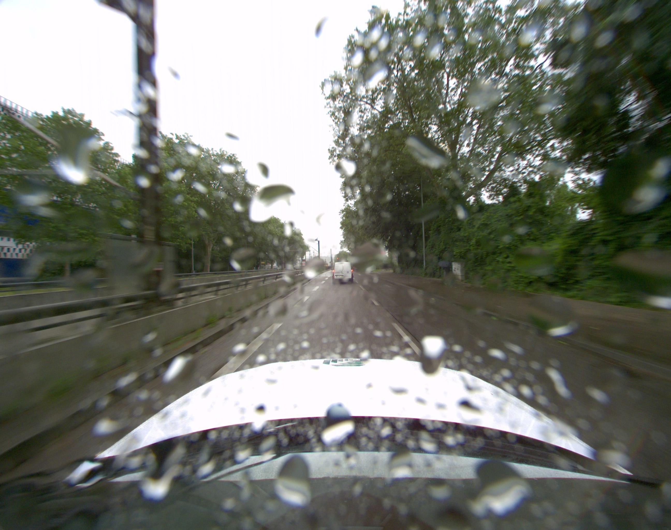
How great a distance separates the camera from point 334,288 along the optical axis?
54.4ft

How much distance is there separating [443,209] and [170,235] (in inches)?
1298

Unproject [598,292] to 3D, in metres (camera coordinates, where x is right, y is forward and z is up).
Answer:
(8.77, 8.54, -0.95)

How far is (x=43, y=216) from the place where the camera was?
20307mm

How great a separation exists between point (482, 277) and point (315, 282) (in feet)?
42.8

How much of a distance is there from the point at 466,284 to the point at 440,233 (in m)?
7.19

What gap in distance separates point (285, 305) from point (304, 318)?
8.87 ft

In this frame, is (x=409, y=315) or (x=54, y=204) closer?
(x=409, y=315)

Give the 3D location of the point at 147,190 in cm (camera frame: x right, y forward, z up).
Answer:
(-340, 443, 128)

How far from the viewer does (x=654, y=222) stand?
698 cm

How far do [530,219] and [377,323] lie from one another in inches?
521

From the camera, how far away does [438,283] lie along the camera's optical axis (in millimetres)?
17082

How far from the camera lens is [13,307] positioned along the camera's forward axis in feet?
27.7

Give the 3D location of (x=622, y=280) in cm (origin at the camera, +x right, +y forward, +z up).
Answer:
(916, 815, -54)

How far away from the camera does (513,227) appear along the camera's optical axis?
1473 centimetres

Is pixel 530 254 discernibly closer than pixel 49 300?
No

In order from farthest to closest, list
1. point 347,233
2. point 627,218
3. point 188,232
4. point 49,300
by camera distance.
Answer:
1. point 347,233
2. point 188,232
3. point 49,300
4. point 627,218

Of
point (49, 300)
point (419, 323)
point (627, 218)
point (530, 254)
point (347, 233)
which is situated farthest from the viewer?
point (347, 233)

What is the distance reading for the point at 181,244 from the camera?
3244 cm

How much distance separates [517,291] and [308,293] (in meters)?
10.5

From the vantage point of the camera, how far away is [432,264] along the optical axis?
2393 cm

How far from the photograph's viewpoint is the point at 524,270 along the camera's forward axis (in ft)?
39.2
